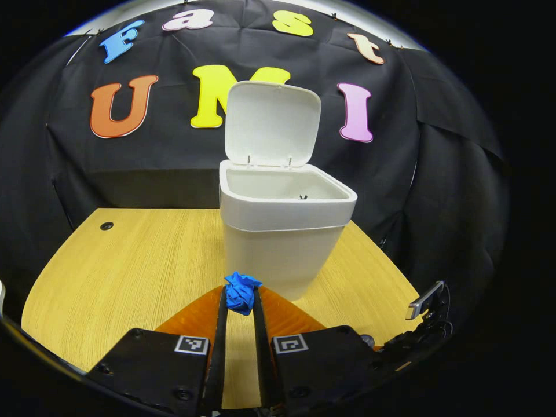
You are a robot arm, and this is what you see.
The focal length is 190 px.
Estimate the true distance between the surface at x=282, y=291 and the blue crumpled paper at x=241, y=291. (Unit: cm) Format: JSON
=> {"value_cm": 18.2}
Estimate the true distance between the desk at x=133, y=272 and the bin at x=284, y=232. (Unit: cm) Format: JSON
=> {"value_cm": 35.3}
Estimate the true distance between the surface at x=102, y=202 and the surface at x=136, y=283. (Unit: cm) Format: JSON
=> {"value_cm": 49.5}
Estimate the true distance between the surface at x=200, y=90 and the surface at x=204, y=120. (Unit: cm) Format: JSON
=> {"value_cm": 12.5}
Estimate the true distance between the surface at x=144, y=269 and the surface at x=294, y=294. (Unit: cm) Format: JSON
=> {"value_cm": 32.6}
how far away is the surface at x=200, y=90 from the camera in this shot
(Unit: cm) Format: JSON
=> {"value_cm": 44.0}
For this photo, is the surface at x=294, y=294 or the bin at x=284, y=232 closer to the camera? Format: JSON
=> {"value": "bin at x=284, y=232"}
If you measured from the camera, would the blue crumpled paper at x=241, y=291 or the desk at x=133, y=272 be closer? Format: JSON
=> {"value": "blue crumpled paper"}
